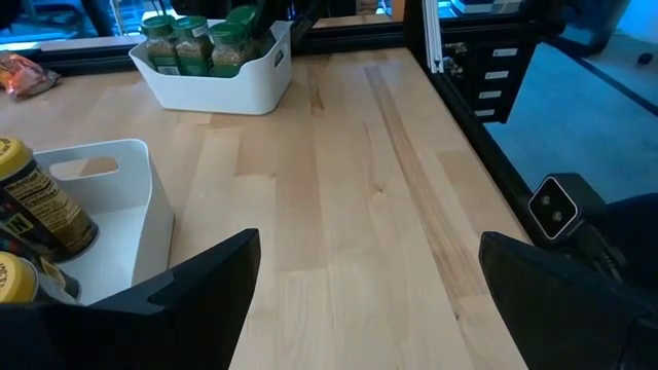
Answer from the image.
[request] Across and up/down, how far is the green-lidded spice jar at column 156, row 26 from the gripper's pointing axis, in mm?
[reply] The gripper should go 233 mm left and 106 mm up.
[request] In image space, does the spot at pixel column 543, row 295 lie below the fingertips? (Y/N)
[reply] Y.
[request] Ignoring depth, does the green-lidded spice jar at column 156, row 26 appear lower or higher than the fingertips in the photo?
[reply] The green-lidded spice jar at column 156, row 26 is higher in the photo.
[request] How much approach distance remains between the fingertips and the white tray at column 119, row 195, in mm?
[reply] Around 211 mm to go.
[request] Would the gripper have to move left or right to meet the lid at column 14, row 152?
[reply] Left, no doubt.
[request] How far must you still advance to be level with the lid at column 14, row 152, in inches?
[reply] It's 5.5 in.
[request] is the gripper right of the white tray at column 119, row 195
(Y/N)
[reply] Y
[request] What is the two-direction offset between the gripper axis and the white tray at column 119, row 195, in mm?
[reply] To line the gripper up with the white tray at column 119, row 195 in its own frame, it should move 224 mm left and 64 mm down.
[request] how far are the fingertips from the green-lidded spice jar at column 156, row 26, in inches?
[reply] It's 17.6 in.
